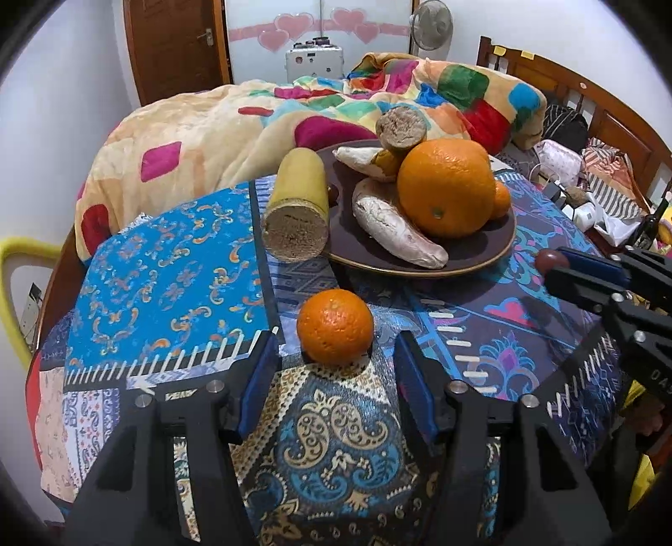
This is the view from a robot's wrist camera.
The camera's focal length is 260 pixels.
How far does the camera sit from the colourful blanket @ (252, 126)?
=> That's 41.8 cm.
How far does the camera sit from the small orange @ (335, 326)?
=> That's 11.0 cm.
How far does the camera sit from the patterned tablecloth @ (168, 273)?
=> That's 16.7 cm.
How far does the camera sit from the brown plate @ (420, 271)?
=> That's 13.5 cm.
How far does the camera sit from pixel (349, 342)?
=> That's 10.9 cm.
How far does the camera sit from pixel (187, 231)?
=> That's 19.7 cm.
